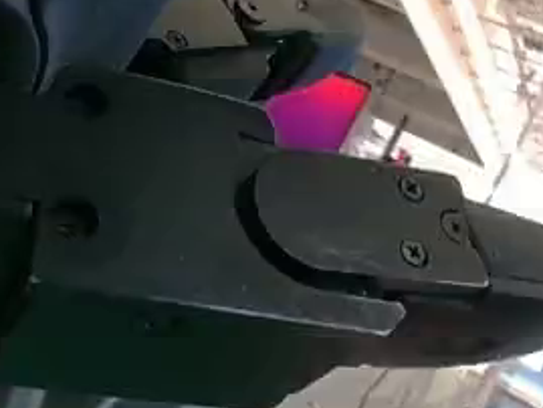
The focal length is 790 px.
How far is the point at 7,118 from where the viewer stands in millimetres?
69

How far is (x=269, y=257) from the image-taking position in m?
0.079

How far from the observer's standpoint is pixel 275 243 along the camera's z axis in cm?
7.9

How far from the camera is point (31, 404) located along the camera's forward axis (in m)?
1.328
